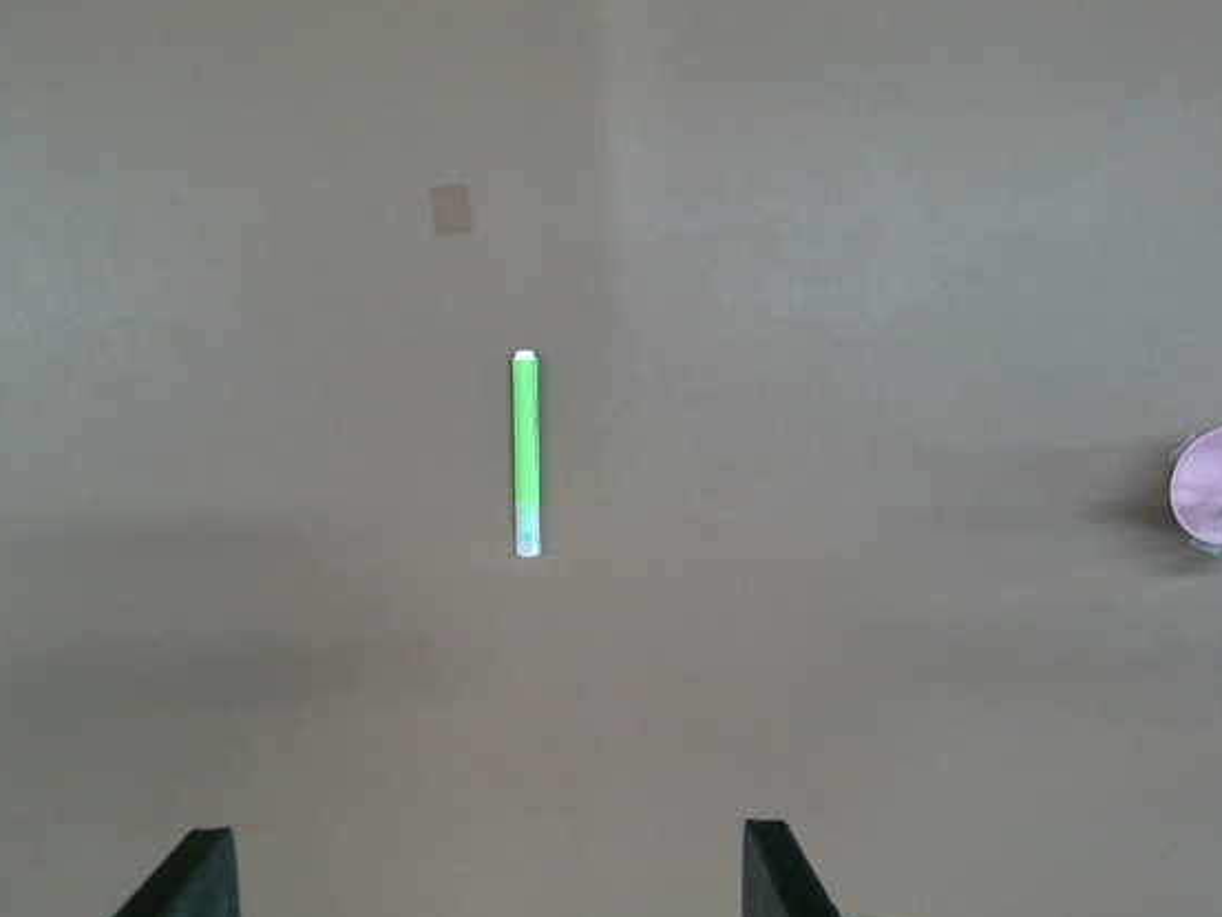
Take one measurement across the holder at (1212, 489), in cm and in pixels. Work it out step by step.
Physical size ≈ 8.0 cm
Edges: (1207, 431), (1207, 551)
Apparent size = 551 - 431 = 120 px
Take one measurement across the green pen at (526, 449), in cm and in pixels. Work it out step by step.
Physical size ≈ 13.3 cm
Edges: (524, 350), (529, 555)
Apparent size = √((529 - 524)² + (555 - 350)²) = 205 px
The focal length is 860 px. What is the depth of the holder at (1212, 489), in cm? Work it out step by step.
Distance = focal length · physical size / apparent size = 860 · 8.0 / 120 = 57.3 cm
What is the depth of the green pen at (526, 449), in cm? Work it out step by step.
Distance = focal length · physical size / apparent size = 860 · 13.3 / 205 = 55.8 cm
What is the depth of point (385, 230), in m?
0.533
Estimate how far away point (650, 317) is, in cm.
54.7
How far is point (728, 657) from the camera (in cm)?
58.7
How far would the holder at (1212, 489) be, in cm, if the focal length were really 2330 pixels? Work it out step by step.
Distance = focal length · physical size / apparent size = 2330 · 8.0 / 120 = 155.3 cm
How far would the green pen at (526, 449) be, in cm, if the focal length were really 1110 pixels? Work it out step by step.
Distance = focal length · physical size / apparent size = 1110 · 13.3 / 205 = 72.0 cm
